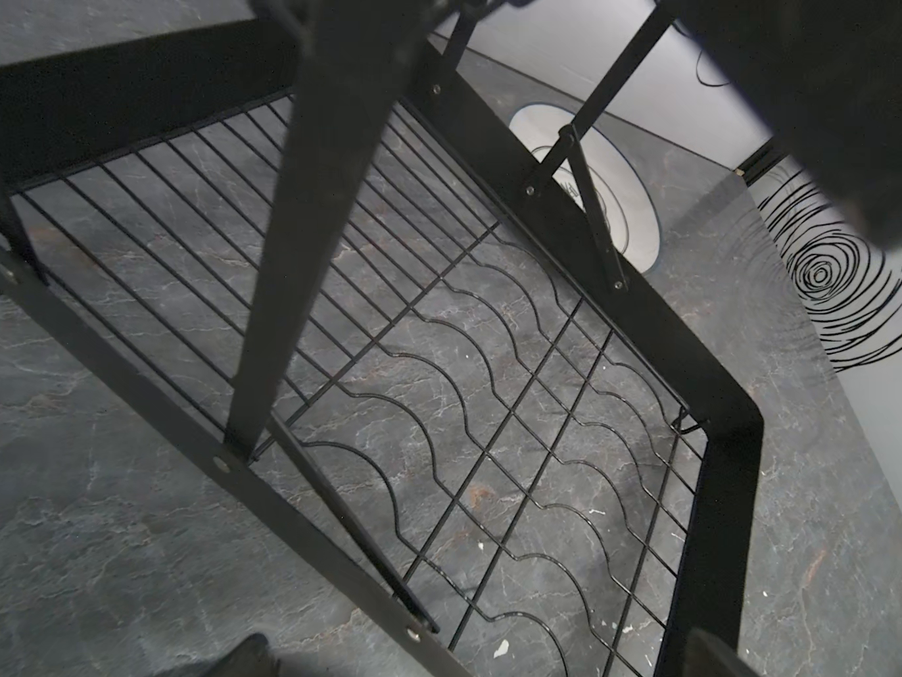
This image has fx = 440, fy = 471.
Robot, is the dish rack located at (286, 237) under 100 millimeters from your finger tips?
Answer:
yep
